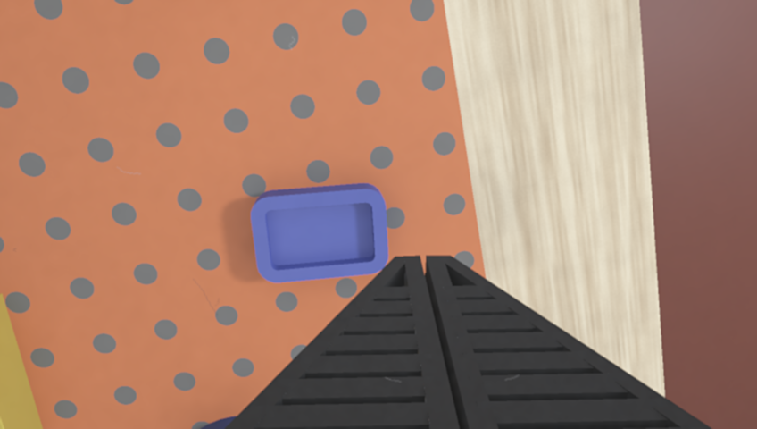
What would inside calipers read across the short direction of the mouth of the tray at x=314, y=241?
4 cm.

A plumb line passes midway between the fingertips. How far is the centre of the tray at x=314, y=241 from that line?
6 cm.

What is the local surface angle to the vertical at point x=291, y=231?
90°.

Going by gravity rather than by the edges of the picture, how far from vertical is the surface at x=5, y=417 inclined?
1°.

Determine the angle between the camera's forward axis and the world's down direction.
17°.

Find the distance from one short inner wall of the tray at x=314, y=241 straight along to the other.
6 cm.

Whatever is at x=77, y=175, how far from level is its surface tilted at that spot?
0°.

